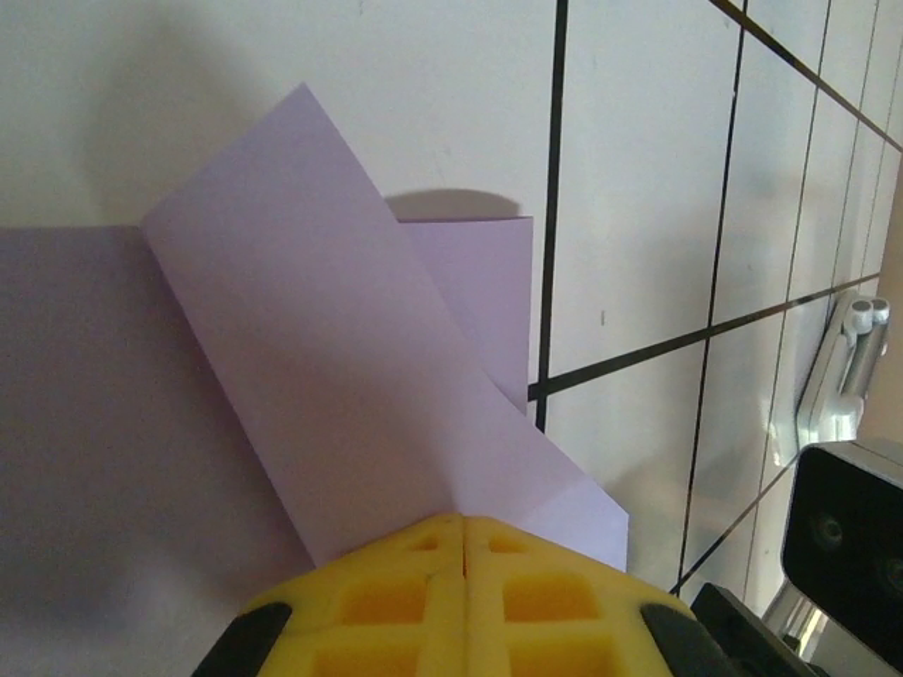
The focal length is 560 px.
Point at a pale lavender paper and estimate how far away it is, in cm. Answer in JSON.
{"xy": [377, 423], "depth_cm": 8.1}
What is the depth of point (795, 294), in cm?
27.6
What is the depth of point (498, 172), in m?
0.103
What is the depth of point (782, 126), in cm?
21.9
